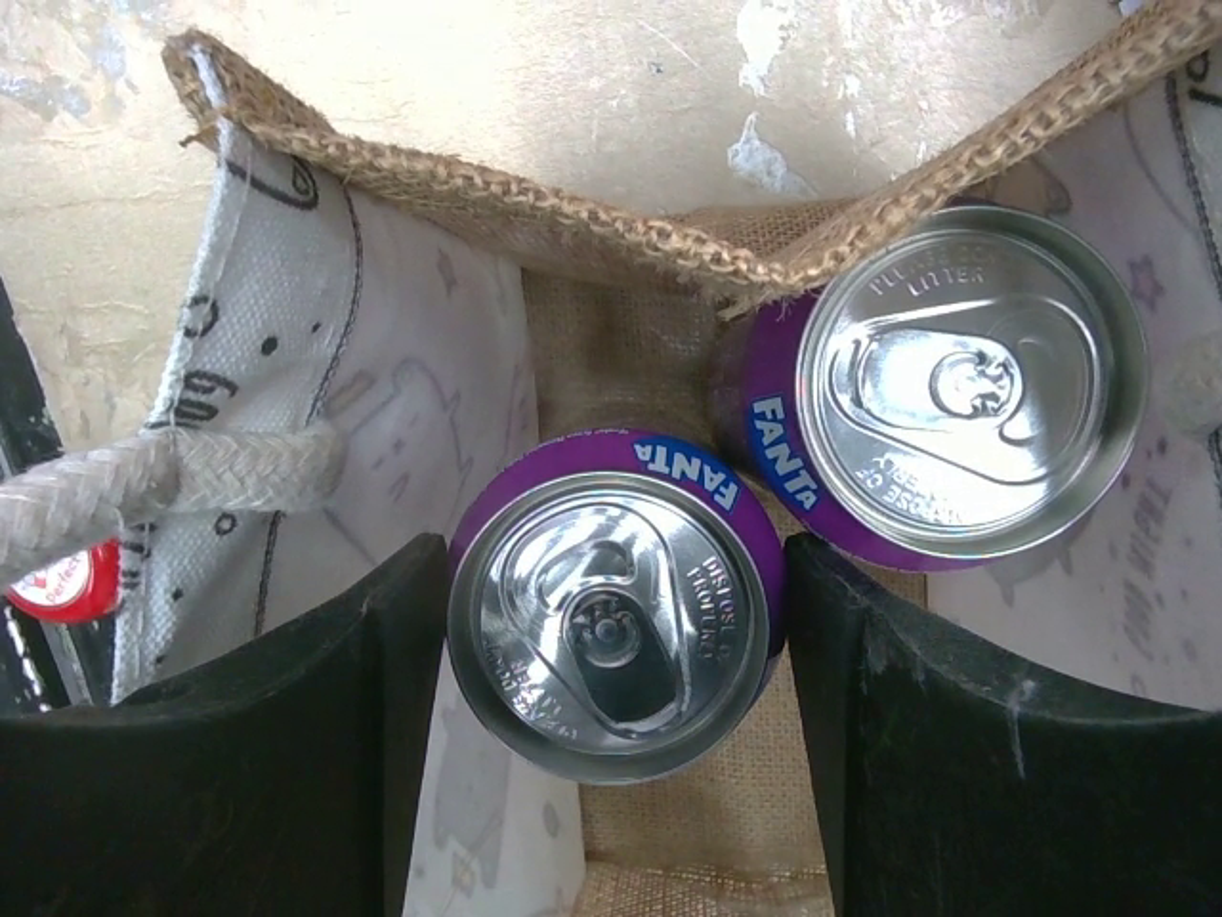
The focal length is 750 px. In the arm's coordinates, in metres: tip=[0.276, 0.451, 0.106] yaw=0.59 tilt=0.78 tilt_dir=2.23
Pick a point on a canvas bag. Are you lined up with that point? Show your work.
Canvas bag: at (613, 367)
Spot straight below the gripper: (618, 548)
Gap right in the image ≈ -0.008 m
Gap up in the image ≈ 0.037 m
Image right, in the arm's axes = (cos(yaw), sin(yaw)) = (cos(0.59), sin(0.59)) = (0.831, 0.556)
Image up, in the arm's axes = (-sin(yaw), cos(yaw)) = (-0.556, 0.831)
Move = gap right × image right + gap up × image up = -0.008 × (0.831, 0.556) + 0.037 × (-0.556, 0.831) = (-0.027, 0.026) m
Goal = tip + move = (0.276, 0.451) + (-0.027, 0.026) = (0.249, 0.477) m
Distance to move = √((-0.027)² + 0.026²) = 0.037 m
Lined up (within 0.02 m)? 0.037 ≥ 0.02, so no
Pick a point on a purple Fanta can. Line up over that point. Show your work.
Purple Fanta can: at (617, 639)
Spot straight below the gripper: (618, 548)
Gap right in the image ≈ 0.002 m
Gap up in the image ≈ -0.009 m
Image right, in the arm's axes = (cos(yaw), sin(yaw)) = (cos(0.59), sin(0.59)) = (0.831, 0.556)
Image up, in the arm's axes = (-sin(yaw), cos(yaw)) = (-0.556, 0.831)
Move = gap right × image right + gap up × image up = 0.002 × (0.831, 0.556) + (-0.009) × (-0.556, 0.831) = (0.007, -0.006) m
Goal = tip + move = (0.276, 0.451) + (0.007, -0.006) = (0.283, 0.445) m
Distance to move = √(0.007² + (-0.006)²) = 0.009 m
Lined up already (within 0.02 m)? 0.009 < 0.02, so yes
